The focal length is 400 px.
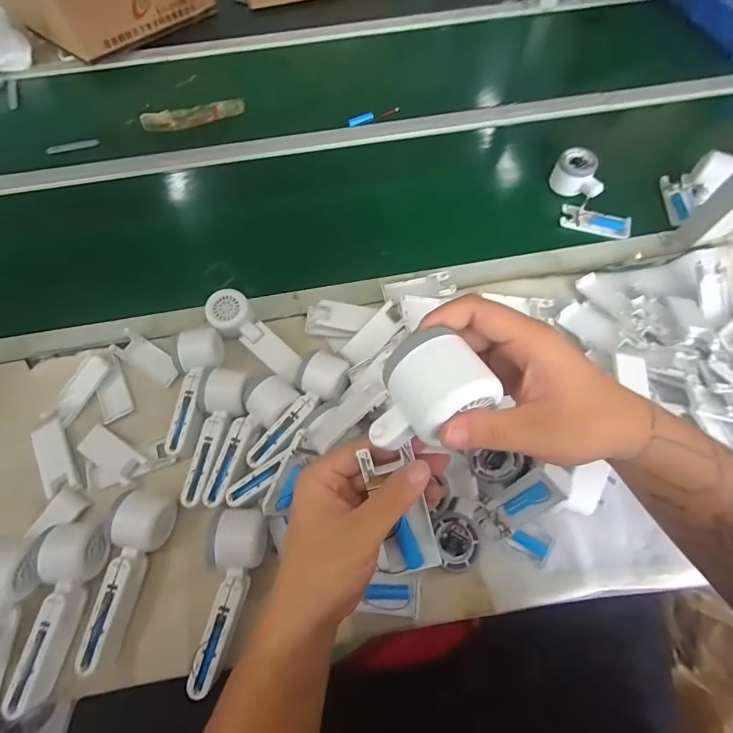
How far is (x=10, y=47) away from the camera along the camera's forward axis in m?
0.791

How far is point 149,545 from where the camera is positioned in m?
0.441

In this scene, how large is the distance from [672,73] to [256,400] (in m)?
1.133

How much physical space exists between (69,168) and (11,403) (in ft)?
1.552

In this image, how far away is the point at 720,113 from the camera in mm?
735

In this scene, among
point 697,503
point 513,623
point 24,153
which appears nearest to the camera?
point 697,503

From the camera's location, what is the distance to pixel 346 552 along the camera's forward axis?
0.846 ft

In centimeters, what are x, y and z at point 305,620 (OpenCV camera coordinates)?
(-3.8, 15.8, 25.5)

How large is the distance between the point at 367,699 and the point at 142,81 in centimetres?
112.3

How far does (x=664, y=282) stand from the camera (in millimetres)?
579

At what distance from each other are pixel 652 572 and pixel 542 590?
11.8cm

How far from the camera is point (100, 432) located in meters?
0.516

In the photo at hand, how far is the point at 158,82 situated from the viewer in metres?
0.787

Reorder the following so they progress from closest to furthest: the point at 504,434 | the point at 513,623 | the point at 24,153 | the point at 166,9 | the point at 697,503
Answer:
the point at 504,434 < the point at 697,503 < the point at 513,623 < the point at 24,153 < the point at 166,9

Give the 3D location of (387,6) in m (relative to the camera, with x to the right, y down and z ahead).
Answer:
(0.052, -0.891, 0.939)

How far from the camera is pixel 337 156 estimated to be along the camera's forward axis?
75.8cm

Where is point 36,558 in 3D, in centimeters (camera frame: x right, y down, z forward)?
(-34.4, 20.0, 42.0)

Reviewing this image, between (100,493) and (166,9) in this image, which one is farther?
(166,9)

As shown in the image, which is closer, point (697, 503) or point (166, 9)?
point (697, 503)

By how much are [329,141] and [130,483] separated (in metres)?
0.685

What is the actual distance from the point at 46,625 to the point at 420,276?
1.960 feet

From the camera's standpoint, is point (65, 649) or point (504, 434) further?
point (65, 649)

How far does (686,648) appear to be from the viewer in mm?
633
